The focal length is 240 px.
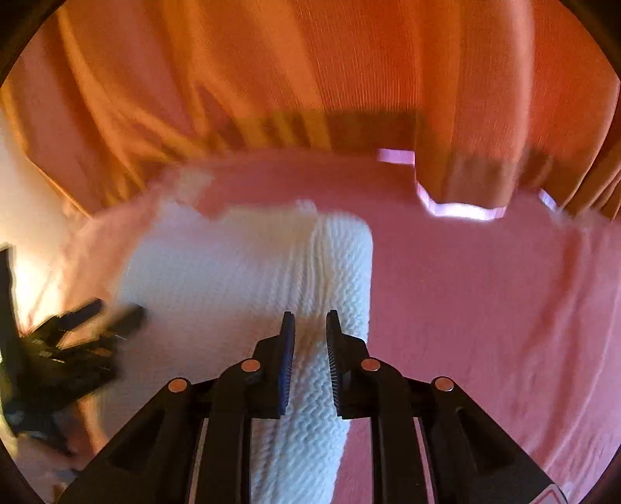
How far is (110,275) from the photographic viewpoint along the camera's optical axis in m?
0.25

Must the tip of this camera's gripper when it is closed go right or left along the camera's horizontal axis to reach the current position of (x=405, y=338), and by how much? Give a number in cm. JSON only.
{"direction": "right", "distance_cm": 6.6}

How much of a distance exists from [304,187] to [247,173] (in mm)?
92

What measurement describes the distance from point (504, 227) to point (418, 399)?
21.2 centimetres

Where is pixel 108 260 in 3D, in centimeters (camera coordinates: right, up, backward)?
(-30.1, 0.5, -26.8)

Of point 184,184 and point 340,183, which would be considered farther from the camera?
point 184,184

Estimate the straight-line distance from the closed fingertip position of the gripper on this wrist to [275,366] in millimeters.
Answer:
52

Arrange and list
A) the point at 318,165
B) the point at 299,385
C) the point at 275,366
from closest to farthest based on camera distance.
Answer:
the point at 275,366 < the point at 299,385 < the point at 318,165

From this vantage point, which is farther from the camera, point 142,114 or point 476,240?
point 142,114

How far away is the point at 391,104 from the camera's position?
240 mm

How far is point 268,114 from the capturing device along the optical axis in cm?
28.2

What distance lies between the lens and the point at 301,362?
0.11 metres

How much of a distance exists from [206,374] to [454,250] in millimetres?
210

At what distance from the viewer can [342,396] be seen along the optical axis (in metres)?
0.07

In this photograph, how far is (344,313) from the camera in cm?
12.5

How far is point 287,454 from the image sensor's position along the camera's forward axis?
0.277 ft

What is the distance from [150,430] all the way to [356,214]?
21.7 centimetres

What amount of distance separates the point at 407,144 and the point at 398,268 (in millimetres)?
199

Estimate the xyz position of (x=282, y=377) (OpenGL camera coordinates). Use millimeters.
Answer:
(-9, -39, -75)

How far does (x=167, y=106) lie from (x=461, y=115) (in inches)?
14.58

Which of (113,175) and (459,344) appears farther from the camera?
(113,175)

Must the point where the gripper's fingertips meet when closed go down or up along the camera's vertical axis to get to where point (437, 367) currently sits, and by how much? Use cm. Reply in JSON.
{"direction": "down", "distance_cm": 3.4}

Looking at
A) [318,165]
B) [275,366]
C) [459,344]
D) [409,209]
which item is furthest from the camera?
[318,165]

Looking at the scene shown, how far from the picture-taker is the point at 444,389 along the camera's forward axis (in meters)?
0.06

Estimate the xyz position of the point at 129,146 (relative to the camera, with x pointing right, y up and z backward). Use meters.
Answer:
(-0.315, 0.207, -0.297)

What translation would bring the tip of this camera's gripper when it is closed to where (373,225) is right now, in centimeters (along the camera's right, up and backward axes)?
(5.7, 7.2, -8.0)

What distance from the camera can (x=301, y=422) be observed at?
95 mm
